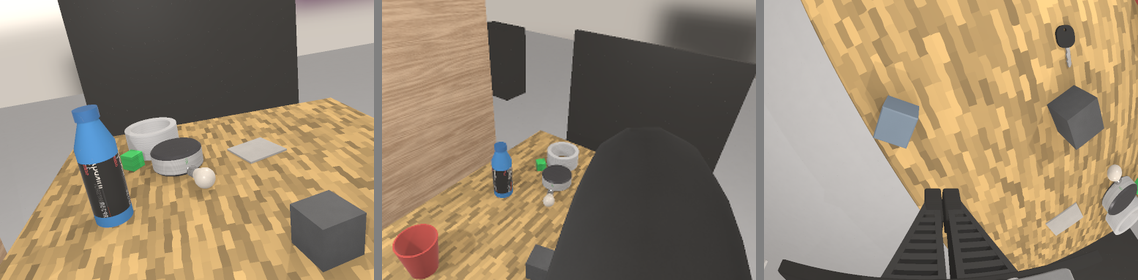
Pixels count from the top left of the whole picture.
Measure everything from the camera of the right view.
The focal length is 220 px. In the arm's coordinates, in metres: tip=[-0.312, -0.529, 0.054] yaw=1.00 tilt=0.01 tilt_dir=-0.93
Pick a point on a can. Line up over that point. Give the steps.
Can: at (1119, 196)
Going straight down, the gripper lands at: (932, 102)
Offset right in the picture ≈ 0.362 m
Offset up in the picture ≈ -0.153 m
Picture right, in the arm's axes = (cos(yaw), sin(yaw)) = (cos(1.00), sin(1.00)) = (0.540, 0.841)
Picture up, in the arm's axes = (-sin(yaw), cos(yaw)) = (-0.841, 0.540)
Move = offset right · picture right + offset up · picture up = 0.362 · (0.540, 0.841) + (-0.153) · (-0.841, 0.540) = (0.324, 0.222) m
New position = tip + move = (-0.312, -0.529) + (0.324, 0.222) = (0.012, -0.307) m
Distance to move = √(0.324² + 0.222²) = 0.393 m
Lined up before moving (within 0.02 m)? 0.393 ≥ 0.02, so no
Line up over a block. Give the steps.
Block: at (897, 122)
Going straight down, the gripper lands at: (932, 102)
Offset right in the picture ≈ -0.035 m
Offset up in the picture ≈ -0.008 m
Picture right, in the arm's axes = (cos(yaw), sin(yaw)) = (cos(1.00), sin(1.00)) = (0.540, 0.841)
Picture up, in the arm's axes = (-sin(yaw), cos(yaw)) = (-0.841, 0.540)
Move = offset right · picture right + offset up · picture up = -0.035 · (0.540, 0.841) + (-0.008) · (-0.841, 0.540) = (-0.012, -0.034) m
New position = tip + move = (-0.312, -0.529) + (-0.012, -0.034) = (-0.324, -0.563) m
Distance to move = √((-0.012)² + (-0.034)²) = 0.036 m
Lined up before moving (within 0.02 m)? 0.036 ≥ 0.02, so no
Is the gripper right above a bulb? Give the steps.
Bulb: at (1114, 174)
Going straight down, the gripper lands at: (932, 102)
Offset right in the picture ≈ 0.317 m
Offset up in the picture ≈ -0.103 m
Picture right, in the arm's axes = (cos(yaw), sin(yaw)) = (cos(1.00), sin(1.00)) = (0.540, 0.841)
Picture up, in the arm's axes = (-sin(yaw), cos(yaw)) = (-0.841, 0.540)
Move = offset right · picture right + offset up · picture up = 0.317 · (0.540, 0.841) + (-0.103) · (-0.841, 0.540) = (0.258, 0.211) m
New position = tip + move = (-0.312, -0.529) + (0.258, 0.211) = (-0.054, -0.318) m
Distance to move = √(0.258² + 0.211²) = 0.333 m
Lined up (within 0.02 m)? 0.333 ≥ 0.02, so no
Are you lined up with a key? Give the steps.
Key: at (1065, 40)
Going straight down, the gripper lands at: (932, 102)
Offset right in the picture ≈ 0.150 m
Offset up in the picture ≈ 0.085 m
Picture right, in the arm's axes = (cos(yaw), sin(yaw)) = (cos(1.00), sin(1.00)) = (0.540, 0.841)
Picture up, in the arm's axes = (-sin(yaw), cos(yaw)) = (-0.841, 0.540)
Move = offset right · picture right + offset up · picture up = 0.150 · (0.540, 0.841) + 0.085 · (-0.841, 0.540) = (0.010, 0.172) m
New position = tip + move = (-0.312, -0.529) + (0.010, 0.172) = (-0.302, -0.357) m
Distance to move = √(0.010² + 0.172²) = 0.172 m
Lined up (within 0.02 m)? 0.172 ≥ 0.02, so no
